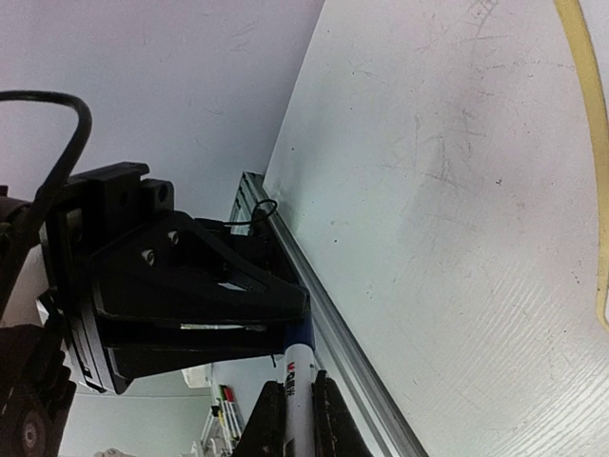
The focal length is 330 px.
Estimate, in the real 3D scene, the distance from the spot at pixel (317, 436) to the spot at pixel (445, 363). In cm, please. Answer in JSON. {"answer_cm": 20.1}
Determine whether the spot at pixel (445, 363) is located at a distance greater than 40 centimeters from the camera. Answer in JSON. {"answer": false}
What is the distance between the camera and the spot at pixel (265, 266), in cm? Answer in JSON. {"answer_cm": 48.5}
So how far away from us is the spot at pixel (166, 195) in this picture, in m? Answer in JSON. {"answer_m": 0.149}
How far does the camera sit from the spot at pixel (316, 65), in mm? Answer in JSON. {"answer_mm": 470}
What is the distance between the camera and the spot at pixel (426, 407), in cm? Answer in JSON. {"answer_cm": 23.0}
